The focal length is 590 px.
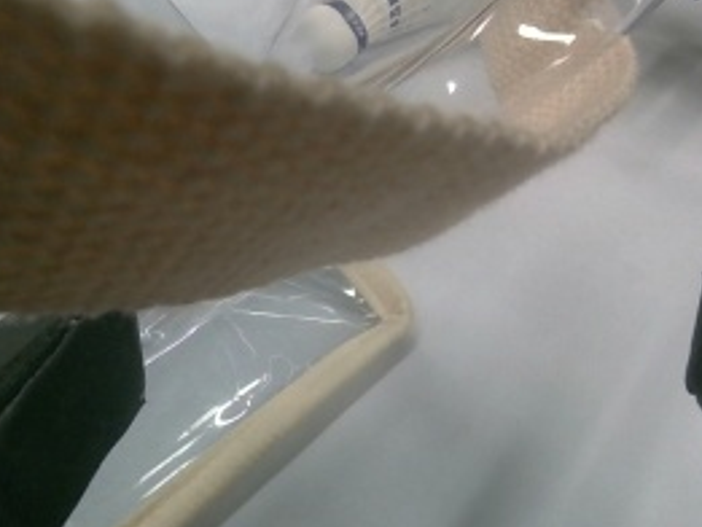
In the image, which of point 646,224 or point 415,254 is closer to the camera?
point 415,254

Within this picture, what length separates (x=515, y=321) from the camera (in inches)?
7.07

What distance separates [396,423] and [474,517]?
0.03 metres

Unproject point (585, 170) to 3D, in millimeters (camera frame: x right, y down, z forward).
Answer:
(95, -38, 234)

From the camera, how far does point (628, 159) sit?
9.55 inches

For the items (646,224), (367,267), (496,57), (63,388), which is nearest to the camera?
(63,388)

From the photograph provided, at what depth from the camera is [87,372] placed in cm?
7.6

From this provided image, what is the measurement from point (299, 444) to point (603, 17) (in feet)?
0.37

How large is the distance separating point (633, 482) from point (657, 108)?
0.634 feet

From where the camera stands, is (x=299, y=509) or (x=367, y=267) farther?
(x=367, y=267)

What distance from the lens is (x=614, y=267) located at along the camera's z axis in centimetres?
19.9

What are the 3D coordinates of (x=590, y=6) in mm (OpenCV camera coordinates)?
(41, -44, 99)

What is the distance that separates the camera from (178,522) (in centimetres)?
12.3

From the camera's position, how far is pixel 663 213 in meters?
0.22

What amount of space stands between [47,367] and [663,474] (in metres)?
0.15

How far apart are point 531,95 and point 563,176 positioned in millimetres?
139

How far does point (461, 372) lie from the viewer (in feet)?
0.54

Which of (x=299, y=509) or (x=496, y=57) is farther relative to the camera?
(x=299, y=509)

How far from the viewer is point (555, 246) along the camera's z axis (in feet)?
0.67

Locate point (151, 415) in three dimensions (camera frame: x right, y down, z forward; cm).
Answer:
(-4.9, 3.7, 14.5)

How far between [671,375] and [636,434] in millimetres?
26

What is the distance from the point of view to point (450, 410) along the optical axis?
15.7cm

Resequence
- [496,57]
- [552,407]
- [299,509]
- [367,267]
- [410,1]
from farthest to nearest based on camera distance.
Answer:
[410,1] → [367,267] → [552,407] → [299,509] → [496,57]
